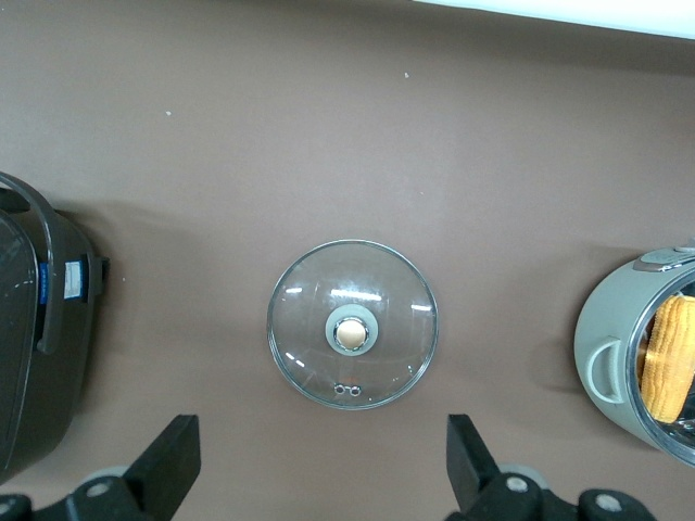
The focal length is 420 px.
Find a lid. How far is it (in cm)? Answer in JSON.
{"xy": [308, 326], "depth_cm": 59.5}
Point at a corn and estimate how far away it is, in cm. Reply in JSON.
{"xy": [668, 358], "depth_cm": 50.8}
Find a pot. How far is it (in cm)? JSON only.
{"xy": [608, 364], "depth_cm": 49.1}
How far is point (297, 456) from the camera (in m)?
0.607
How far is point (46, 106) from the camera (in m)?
0.589
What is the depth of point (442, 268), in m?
0.587
